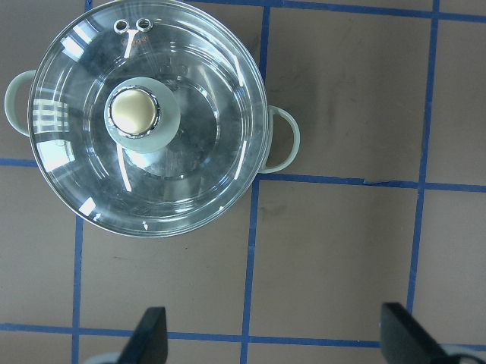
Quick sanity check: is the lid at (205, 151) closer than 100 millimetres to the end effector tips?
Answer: no
